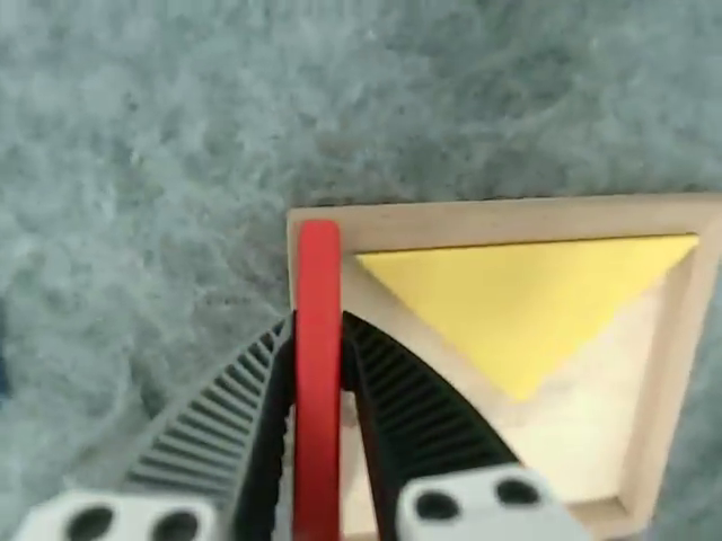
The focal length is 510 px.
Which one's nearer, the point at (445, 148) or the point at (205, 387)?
the point at (205, 387)
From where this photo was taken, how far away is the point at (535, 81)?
118 mm
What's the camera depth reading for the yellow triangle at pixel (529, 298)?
134 mm
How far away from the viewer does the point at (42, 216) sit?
123 mm
